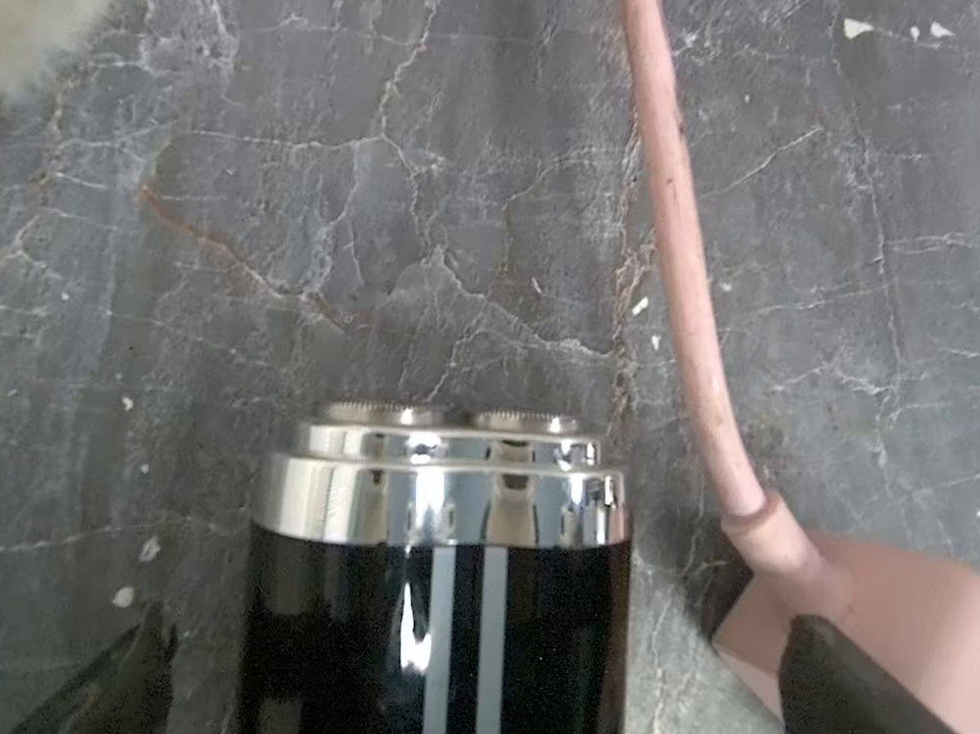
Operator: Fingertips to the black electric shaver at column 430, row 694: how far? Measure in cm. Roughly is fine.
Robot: 2 cm
